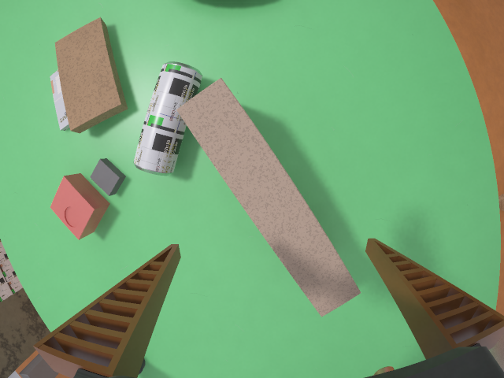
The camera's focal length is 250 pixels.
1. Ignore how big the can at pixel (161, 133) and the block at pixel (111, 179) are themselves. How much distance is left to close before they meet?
0.04 m
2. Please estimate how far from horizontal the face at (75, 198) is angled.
0°
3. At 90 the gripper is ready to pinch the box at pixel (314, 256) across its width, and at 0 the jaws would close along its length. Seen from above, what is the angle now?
57°
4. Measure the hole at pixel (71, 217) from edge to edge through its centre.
0.03 m
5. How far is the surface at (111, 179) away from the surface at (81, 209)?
0.06 m
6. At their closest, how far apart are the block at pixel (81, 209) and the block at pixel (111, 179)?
0.02 m
